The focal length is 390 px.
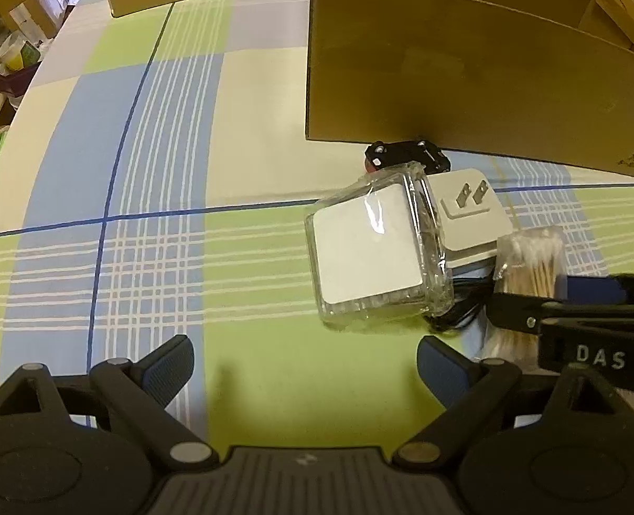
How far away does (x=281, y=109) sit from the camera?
0.281 m

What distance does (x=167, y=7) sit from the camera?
347 mm

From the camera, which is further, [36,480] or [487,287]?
[487,287]

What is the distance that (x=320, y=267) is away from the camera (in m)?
0.204

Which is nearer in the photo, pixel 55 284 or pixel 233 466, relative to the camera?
pixel 233 466

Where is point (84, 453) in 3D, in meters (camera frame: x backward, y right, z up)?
(-0.053, -0.040, -0.035)

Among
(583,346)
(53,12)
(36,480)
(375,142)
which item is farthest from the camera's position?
(53,12)

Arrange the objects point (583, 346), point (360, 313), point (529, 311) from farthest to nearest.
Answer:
point (360, 313) > point (529, 311) > point (583, 346)

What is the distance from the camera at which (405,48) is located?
192 mm

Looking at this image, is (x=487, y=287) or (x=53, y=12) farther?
(x=53, y=12)

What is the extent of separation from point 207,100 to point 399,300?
214mm

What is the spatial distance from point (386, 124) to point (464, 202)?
0.257 ft

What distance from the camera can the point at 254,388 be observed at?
0.195 meters

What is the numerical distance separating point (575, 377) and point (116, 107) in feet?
1.116

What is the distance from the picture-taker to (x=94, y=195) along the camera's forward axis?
239mm

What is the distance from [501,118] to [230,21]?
0.897ft

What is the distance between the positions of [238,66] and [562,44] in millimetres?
253

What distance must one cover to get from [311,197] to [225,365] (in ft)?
0.385

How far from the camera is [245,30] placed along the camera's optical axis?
1.073 ft

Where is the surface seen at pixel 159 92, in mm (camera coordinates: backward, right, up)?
(-284, -130, 136)

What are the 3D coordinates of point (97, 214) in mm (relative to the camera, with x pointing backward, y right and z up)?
(-234, -148, 29)

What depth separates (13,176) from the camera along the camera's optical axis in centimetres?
24.2

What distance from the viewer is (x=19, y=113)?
0.889 feet
